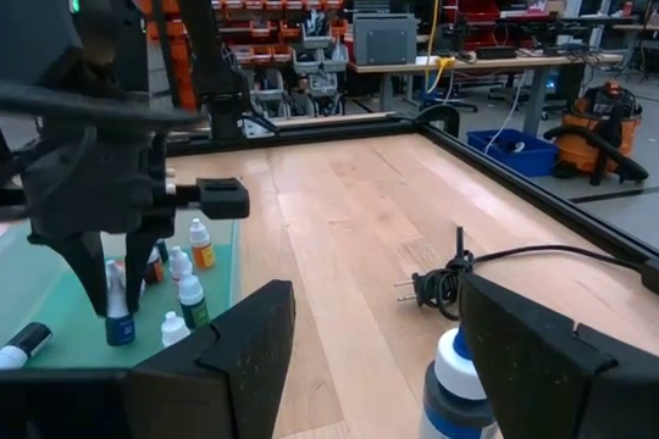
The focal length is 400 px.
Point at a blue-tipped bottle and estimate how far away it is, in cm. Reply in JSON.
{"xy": [120, 321], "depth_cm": 28.2}
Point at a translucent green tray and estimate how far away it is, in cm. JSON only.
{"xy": [16, 288], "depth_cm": 33.0}
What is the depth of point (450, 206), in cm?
48.3
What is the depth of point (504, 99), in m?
3.692
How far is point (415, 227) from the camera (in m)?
0.430
